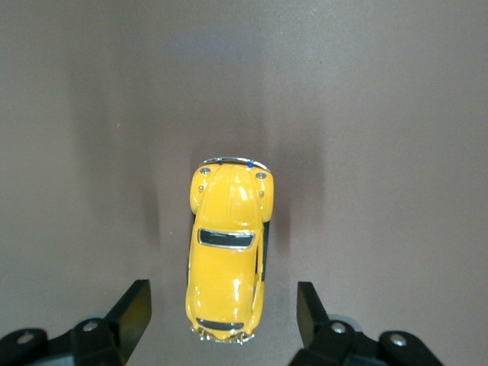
The off-center distance of the yellow car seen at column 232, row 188 from the gripper centerline is 0.4 cm to the right.
The TCP, moving up or down in the tool frame to center on the yellow car, needs to go 5.7 cm up.
The yellow car sits 16.0 cm from the camera.
